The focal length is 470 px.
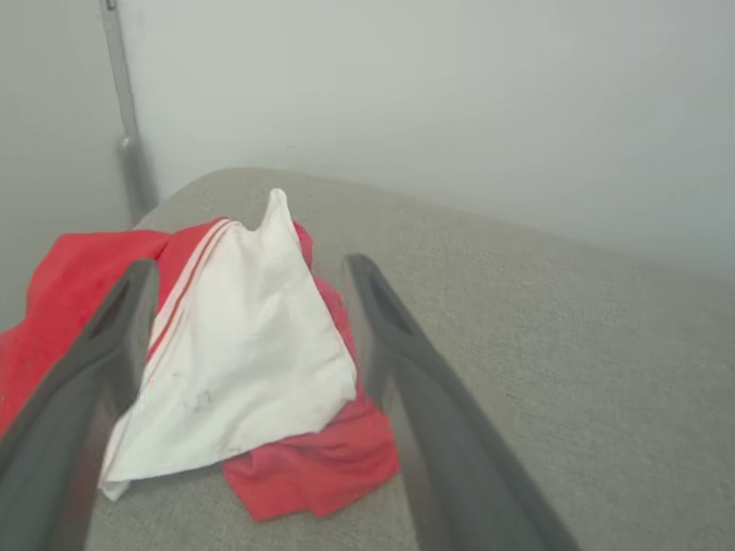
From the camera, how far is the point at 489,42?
50.7cm

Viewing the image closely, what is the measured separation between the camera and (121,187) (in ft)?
2.301

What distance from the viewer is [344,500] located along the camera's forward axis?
22.0 centimetres

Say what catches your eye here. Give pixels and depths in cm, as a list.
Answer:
- garment (237, 358): 22.2 cm
- corner strip (114, 54): 59.3 cm

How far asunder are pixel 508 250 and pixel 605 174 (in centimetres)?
23.5

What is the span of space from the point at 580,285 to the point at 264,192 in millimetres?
277

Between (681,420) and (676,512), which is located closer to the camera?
(676,512)

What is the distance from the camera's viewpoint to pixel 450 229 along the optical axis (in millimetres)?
424

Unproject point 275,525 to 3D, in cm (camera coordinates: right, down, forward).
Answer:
(-4.3, 11.6, 21.8)

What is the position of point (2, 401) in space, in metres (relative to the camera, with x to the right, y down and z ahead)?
(-0.180, 0.065, 0.203)

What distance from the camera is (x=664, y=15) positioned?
461 mm

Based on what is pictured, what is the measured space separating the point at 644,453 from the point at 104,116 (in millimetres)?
711

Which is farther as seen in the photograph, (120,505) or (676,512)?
(676,512)

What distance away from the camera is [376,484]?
228mm

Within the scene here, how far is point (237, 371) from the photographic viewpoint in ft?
0.725

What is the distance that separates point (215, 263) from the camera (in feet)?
0.815

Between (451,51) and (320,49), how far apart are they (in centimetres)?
15.6

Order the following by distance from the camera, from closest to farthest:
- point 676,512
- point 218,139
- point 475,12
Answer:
point 676,512 < point 475,12 < point 218,139
